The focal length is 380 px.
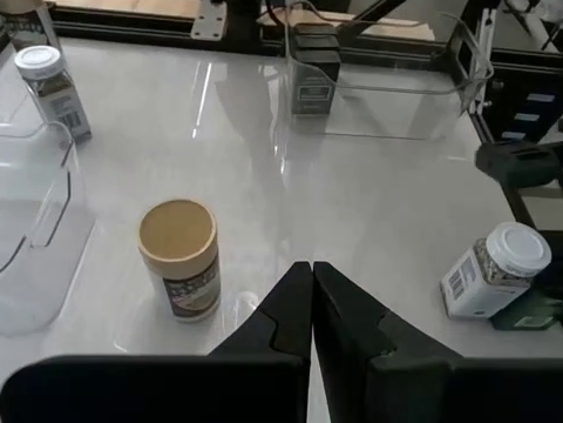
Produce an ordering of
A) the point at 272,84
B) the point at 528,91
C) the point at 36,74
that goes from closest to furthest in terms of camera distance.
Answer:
the point at 36,74 → the point at 272,84 → the point at 528,91

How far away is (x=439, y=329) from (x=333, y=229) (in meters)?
0.147

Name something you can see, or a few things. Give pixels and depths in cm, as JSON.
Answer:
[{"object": "tan-lidded jar", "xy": [181, 259], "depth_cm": 26.2}, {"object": "white-lidded jar", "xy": [494, 270], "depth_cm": 29.7}]

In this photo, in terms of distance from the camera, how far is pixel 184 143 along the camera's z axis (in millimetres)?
493

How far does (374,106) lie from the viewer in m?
0.501

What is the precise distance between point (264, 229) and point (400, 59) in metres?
0.418

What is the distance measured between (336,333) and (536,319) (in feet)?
1.179

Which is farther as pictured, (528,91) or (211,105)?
(528,91)

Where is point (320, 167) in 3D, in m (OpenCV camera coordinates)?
(0.050, -0.056, 0.488)

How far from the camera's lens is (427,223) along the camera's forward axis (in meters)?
0.446

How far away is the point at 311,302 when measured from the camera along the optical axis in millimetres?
79

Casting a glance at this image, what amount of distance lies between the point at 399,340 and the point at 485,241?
0.284 meters

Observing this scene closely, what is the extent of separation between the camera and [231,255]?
0.398 m

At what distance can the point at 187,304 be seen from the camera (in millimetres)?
314

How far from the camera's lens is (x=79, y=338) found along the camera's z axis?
0.333 m

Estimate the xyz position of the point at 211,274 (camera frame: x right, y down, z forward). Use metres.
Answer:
(-0.056, 0.050, 0.303)

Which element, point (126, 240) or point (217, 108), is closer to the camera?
point (126, 240)

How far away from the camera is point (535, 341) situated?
1.207 ft
